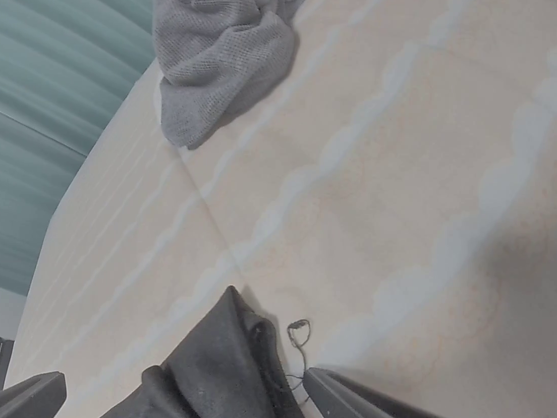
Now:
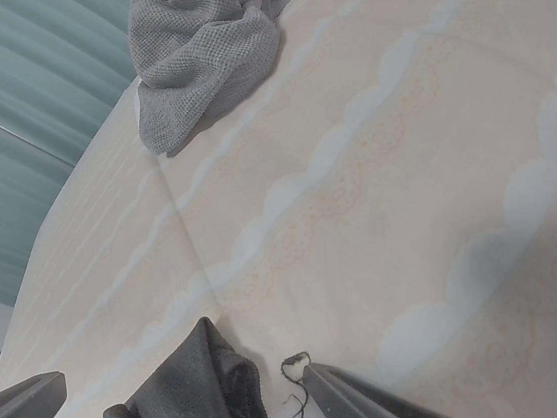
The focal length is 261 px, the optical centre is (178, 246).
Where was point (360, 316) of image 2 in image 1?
[360, 278]
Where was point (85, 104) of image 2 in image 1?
[95, 95]
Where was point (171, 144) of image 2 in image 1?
[194, 137]
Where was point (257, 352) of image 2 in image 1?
[273, 313]
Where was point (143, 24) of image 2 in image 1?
[167, 26]
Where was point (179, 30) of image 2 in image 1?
[202, 32]
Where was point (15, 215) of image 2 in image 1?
[27, 205]
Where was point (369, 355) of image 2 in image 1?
[367, 308]
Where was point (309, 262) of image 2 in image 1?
[319, 238]
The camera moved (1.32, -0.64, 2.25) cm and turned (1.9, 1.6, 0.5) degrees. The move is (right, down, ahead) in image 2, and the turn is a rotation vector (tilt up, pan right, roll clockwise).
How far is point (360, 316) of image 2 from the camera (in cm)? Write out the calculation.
Match in image 1: (360, 278)
Lens distortion: too large to triangulate
Depth ≈ 7.0 cm
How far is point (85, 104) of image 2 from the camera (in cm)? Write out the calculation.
Match in image 1: (95, 95)
Lens distortion: too large to triangulate
Depth ≈ 124.5 cm
